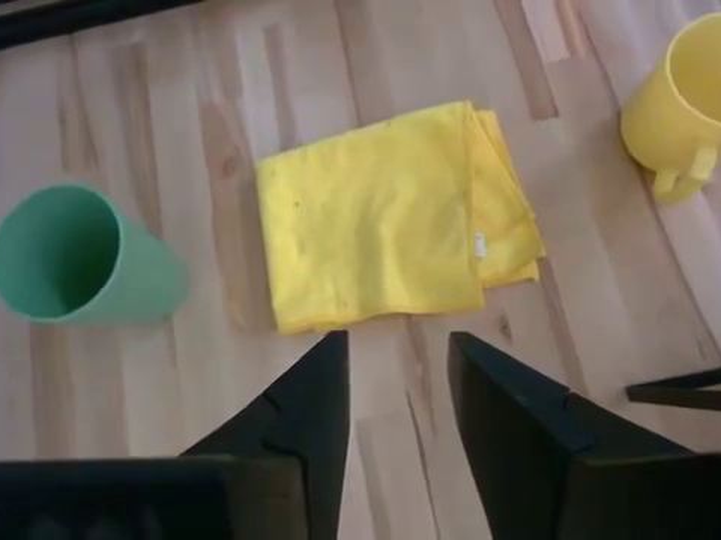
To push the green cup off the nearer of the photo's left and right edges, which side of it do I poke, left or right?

right

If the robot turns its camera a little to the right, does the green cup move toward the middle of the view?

no

